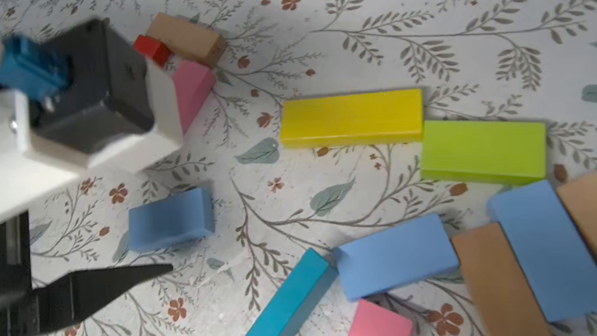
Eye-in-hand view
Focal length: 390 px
The breadth of the light blue block near (548,246) is about 3 centimeters.
